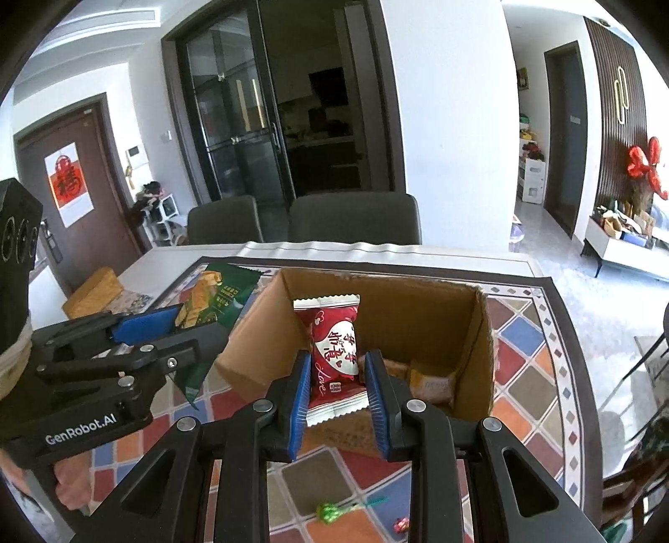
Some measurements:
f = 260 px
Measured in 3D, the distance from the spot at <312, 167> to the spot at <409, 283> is three hundred forty-two centimetres.
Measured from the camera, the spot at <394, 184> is one hundred twenty-four centimetres away.
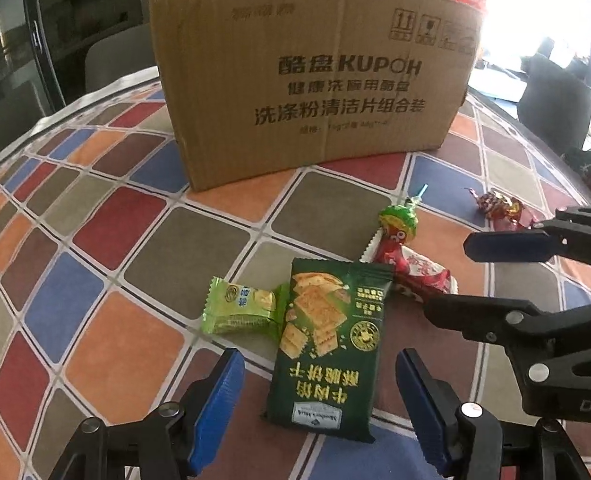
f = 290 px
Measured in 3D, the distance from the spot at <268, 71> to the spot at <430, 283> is fifteen centimetres.
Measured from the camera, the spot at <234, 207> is twenty centimetres away.
